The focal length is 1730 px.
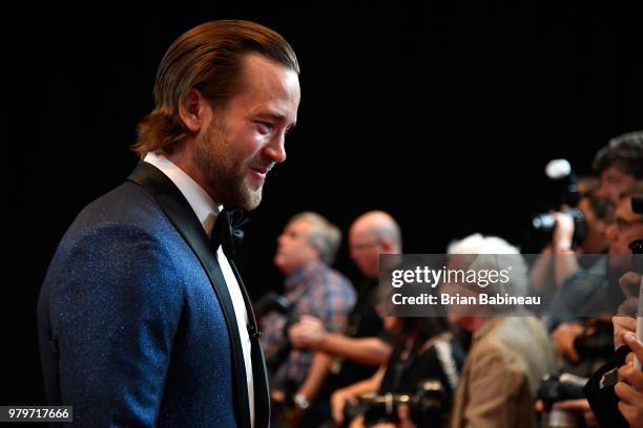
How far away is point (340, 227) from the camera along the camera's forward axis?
36.2 ft

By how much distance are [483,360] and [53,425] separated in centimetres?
274

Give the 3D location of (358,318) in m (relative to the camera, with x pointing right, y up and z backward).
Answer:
(0.16, -0.46, -7.59)

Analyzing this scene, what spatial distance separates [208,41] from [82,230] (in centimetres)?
50

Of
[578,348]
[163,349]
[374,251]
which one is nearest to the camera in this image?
[163,349]

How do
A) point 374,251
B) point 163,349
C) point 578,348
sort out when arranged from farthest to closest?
1. point 374,251
2. point 578,348
3. point 163,349

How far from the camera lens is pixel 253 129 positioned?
9.78ft

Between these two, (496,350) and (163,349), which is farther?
(496,350)

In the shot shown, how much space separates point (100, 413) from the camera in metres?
2.43

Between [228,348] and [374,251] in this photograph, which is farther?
[374,251]

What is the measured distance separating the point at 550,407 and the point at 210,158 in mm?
2022

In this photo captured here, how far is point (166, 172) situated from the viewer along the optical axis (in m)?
2.97

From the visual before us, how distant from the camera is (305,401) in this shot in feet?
25.5

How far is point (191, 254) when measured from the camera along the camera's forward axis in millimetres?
2777

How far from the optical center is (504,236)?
9.71 metres

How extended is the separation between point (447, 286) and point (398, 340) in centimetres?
258

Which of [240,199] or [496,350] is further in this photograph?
[496,350]

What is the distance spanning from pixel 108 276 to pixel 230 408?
14.0 inches

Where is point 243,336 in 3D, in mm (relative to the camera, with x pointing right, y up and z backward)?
(-132, -207, -2924)

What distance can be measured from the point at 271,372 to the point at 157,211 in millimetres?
5443

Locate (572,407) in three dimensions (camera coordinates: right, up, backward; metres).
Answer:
(0.68, -0.52, -4.68)

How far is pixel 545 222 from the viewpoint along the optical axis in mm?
5820

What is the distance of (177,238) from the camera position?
2.75 meters
